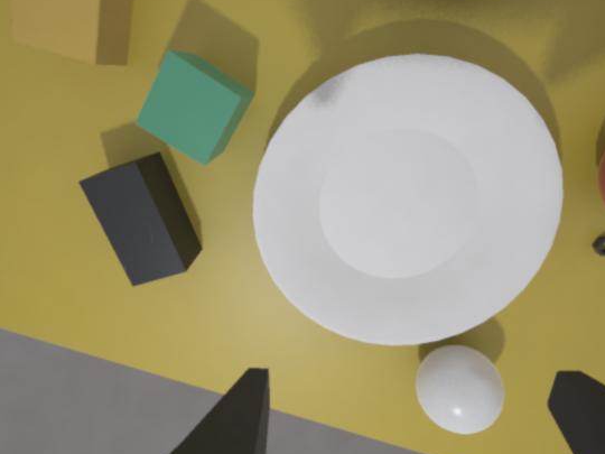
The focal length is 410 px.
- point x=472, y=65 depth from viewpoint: 0.18 meters
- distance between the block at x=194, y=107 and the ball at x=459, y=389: 0.19 meters
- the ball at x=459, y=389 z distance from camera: 0.21 meters
